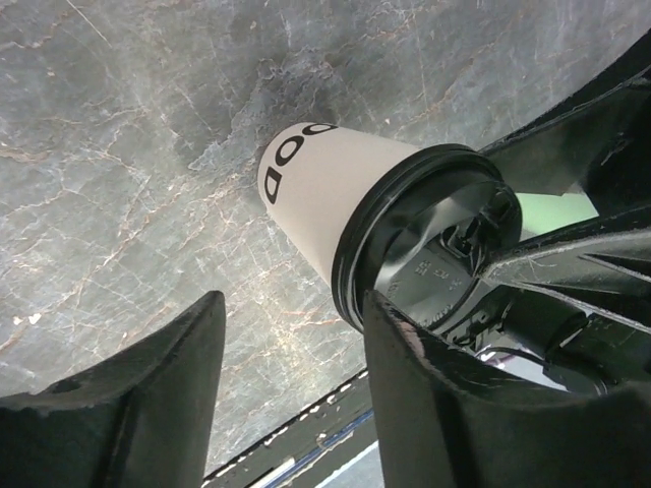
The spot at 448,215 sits 0.165 m from the camera.
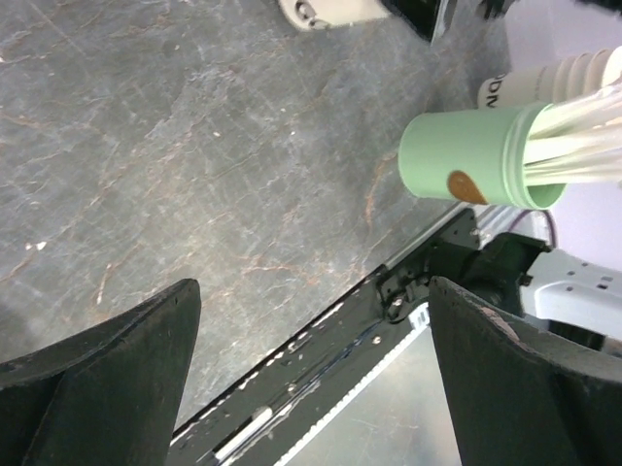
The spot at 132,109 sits 0.329 m from the camera.
